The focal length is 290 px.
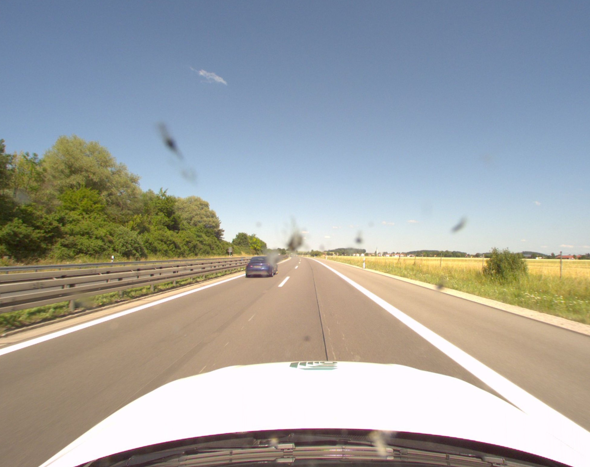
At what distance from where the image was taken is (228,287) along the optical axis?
13892 millimetres

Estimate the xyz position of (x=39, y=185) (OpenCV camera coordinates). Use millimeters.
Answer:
(-25899, -4731, 31467)

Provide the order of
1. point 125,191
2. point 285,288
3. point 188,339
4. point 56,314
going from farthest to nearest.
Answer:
point 125,191 > point 285,288 > point 56,314 > point 188,339

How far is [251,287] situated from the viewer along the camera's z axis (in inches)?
542

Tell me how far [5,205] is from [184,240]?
35421mm

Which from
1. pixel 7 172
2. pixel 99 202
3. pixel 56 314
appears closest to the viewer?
pixel 56 314

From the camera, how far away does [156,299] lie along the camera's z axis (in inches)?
408

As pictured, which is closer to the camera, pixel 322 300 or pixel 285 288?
pixel 322 300

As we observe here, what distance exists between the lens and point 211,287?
46.3ft

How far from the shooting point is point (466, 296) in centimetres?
977

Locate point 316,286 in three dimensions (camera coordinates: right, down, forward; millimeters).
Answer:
(1057, 2508, 13872)

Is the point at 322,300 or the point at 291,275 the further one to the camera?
the point at 291,275

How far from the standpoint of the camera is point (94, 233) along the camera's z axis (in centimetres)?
3547

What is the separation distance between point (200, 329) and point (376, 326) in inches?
143

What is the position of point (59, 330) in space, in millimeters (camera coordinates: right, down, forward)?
(-4879, 2008, 6230)

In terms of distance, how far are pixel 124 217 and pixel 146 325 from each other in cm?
4658

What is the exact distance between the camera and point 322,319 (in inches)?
261

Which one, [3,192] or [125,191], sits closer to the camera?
[3,192]

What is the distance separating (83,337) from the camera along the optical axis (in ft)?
18.5

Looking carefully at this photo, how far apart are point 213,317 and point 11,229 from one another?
27.9 m

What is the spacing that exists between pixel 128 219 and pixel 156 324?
4725cm

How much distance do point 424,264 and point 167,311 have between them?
61.4ft

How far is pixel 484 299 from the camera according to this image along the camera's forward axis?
358 inches
